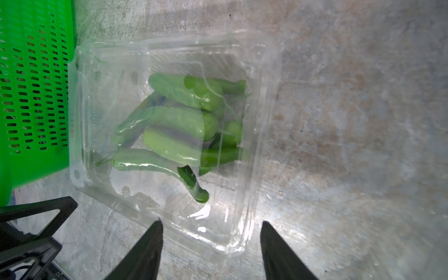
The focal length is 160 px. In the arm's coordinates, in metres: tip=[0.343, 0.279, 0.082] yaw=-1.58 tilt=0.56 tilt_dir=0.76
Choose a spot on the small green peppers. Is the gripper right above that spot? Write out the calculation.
Small green peppers: at (179, 121)
Where the gripper would land: (243, 189)
Gap right in the image: about -0.044 m
Gap up in the image: about 0.062 m
Image right, in the arm's axes = (cos(yaw), sin(yaw)) = (cos(-1.58), sin(-1.58)) = (-0.009, -1.000)
Image up, in the arm's axes = (-sin(yaw), cos(yaw)) = (1.000, -0.009)
Move = gap right * image right + gap up * image up = -0.044 * (-0.009, -1.000) + 0.062 * (1.000, -0.009) = (0.062, 0.043) m
New position = tip + move = (0.343, 0.279) + (0.062, 0.043) = (0.405, 0.322) m
Distance to move = sqrt(0.062^2 + 0.043^2) = 0.075 m
Lined up (within 0.02 m)? 0.075 >= 0.02, so no
